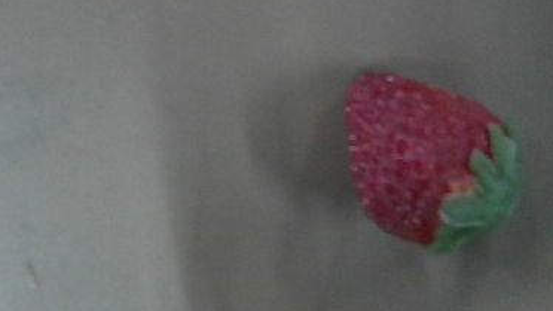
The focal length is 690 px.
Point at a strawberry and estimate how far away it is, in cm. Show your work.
Location: (433, 159)
Edges: (349, 141), (517, 195)
Apparent span = sqrt((517 - 349)**2 + (195 - 141)**2) = 176 px
Real span ~ 3.4 cm
Distance from the camera = focal length * real span / apparent span = 690 * 3.4 / 176 = 13.3 cm
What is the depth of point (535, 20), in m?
0.150
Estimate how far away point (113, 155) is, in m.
0.150
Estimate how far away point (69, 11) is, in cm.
13.9
